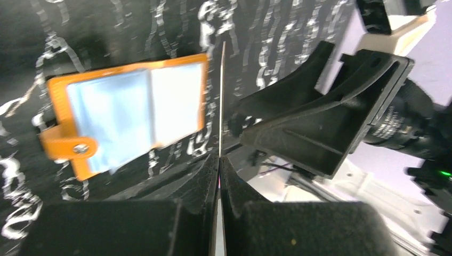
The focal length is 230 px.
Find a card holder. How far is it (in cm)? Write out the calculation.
Pixel: (129, 106)
Opposite edges: (117, 66), (134, 159)
Size in the image = √((134 - 117)² + (159 - 66)²) = 95 px
True size ≈ 9.6 cm
Distance from the camera = focal length · true size / size in the image = 230 · 9.6 / 95 = 23.2 cm
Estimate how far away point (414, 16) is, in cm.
17.6
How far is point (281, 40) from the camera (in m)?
0.391
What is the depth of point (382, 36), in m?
0.194
